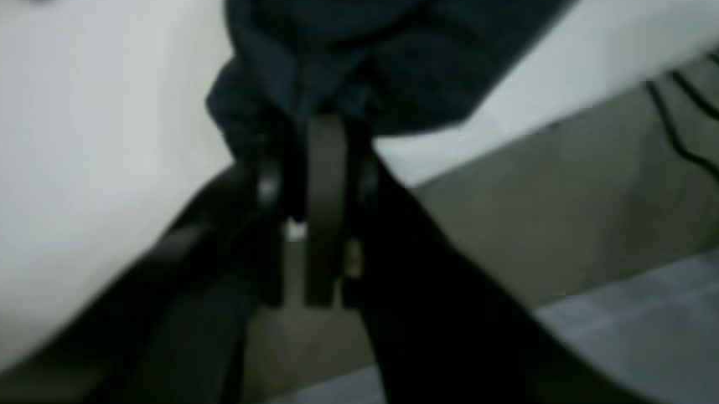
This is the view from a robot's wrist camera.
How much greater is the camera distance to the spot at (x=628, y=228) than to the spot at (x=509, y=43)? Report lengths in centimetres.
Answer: 106
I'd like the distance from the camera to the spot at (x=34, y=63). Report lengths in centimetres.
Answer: 11
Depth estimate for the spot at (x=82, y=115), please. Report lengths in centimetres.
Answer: 12
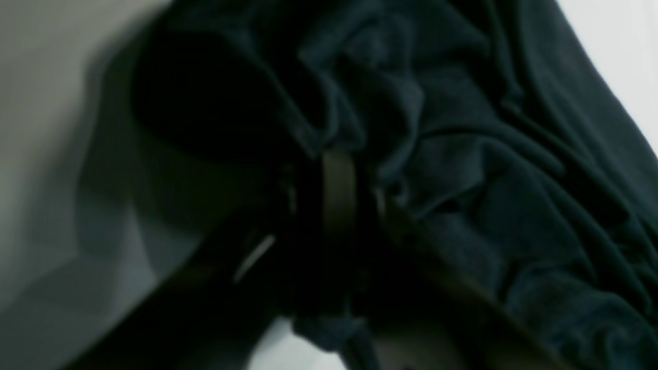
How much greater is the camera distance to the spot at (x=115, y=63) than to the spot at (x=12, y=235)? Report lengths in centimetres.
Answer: 2
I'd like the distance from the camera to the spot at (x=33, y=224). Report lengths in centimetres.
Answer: 13
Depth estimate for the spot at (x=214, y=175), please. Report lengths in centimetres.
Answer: 16
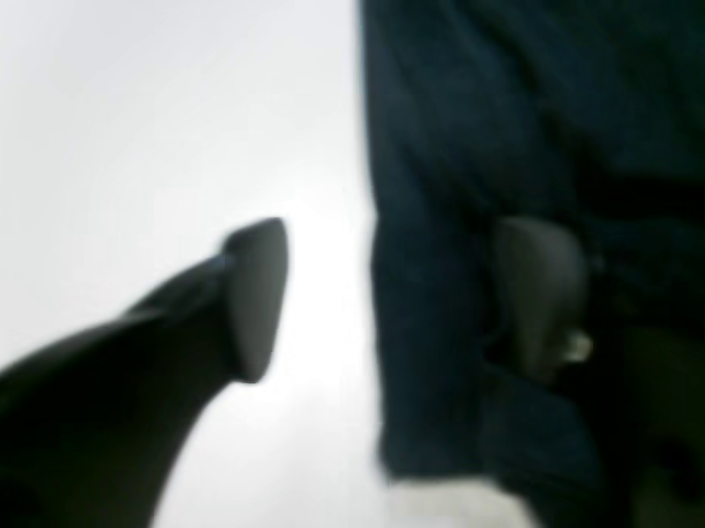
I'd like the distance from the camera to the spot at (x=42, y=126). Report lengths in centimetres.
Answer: 18
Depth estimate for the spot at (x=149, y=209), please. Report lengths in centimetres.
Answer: 17
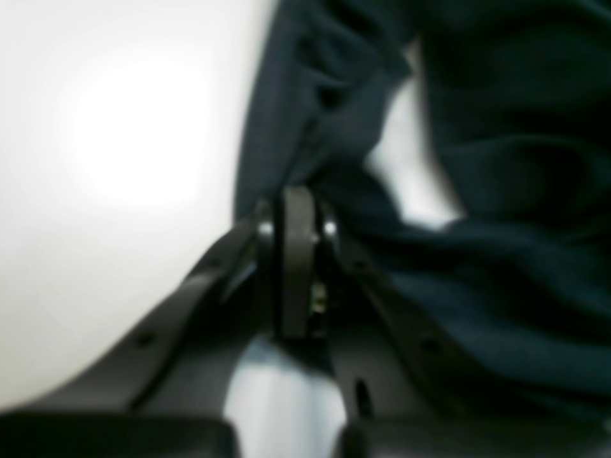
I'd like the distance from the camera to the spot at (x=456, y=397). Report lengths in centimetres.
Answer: 5
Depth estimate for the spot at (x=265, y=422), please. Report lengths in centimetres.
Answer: 11
